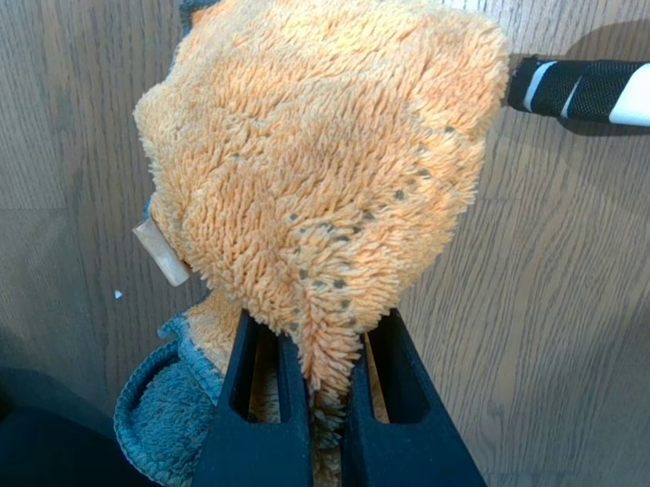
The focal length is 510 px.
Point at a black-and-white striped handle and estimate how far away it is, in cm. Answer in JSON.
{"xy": [561, 88], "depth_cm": 29.8}
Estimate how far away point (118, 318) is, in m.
0.468
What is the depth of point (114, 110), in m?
0.387
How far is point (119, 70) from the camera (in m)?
0.375
